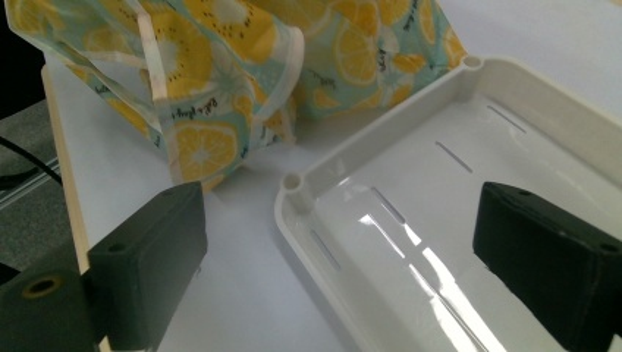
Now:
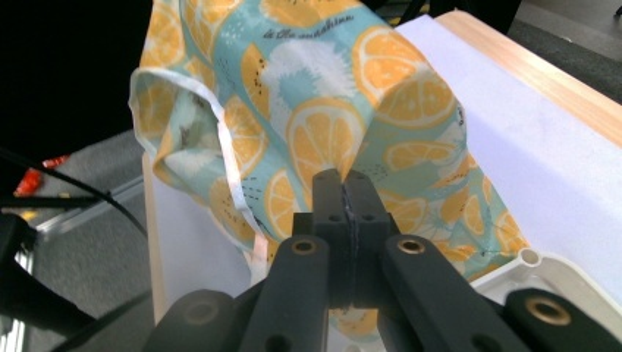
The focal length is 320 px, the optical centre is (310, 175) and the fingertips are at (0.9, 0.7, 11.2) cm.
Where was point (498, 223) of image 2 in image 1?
[446, 35]
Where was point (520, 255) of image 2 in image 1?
[462, 62]
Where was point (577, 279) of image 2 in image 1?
[520, 73]
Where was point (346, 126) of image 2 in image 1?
out of view
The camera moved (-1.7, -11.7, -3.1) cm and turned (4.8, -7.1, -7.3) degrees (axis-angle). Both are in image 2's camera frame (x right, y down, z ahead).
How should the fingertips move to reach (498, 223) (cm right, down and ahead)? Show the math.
In image 1: (446, 35)
Lens distortion: small
Corrected for the turn = (446, 35) rotated by (-4.8, 7.1, 7.3) degrees = (506, 79)
Shift in y = 79 − 223 = -144 px
Pixels from centre = 79 − 175 = -96 px
Depth = (focal length × move down − pixels from centre × move ahead) / shift = (320 × (-11.7) − (-96) × (-3.1)) / (-144) = (-3744 − 297.6) / (-144) = -4041.6 / (-144) = 28.1 cm
Right of the camera = (x − centre x) × depth / focal length = (498 − 310) × 28.1 / 320 = 16.5 cm
Down from the camera = (y − centre y) × depth / focal length = (223 − 175) × 28.1 / 320 = 4.2 cm
Offset = (right, down, depth) − fingertips = (16.5, 4.2, 28.1) − (0.9, 0.7, 11.2) = (15.6, 3.5, 16.9) cm
Would the fingertips close on that exact spot? no
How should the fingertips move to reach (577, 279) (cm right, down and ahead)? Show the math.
In image 1: (520, 73)
Lens distortion: small
Corrected for the turn = (520, 73) rotated by (-4.8, 7.1, 7.3) degrees = (588, 125)
Shift in y = 125 − 279 = -154 px
Pixels from centre = 125 − 175 = -50 px
Depth = (focal length × move down − pixels from centre × move ahead) / shift = (320 × (-11.7) − (-50) × (-3.1)) / (-154) = (-3744 − 155) / (-154) = -3899 / (-154) = 25.3 cm
Right of the camera ≈ 21.3 cm
Down from the camera ≈ 8.3 cm
Offset = (right, down, depth) − fingertips = (21.3, 8.3, 25.3) − (0.9, 0.7, 11.2) = (20.4, 7.6, 14.1) cm
Would the fingertips close on that exact spot? no
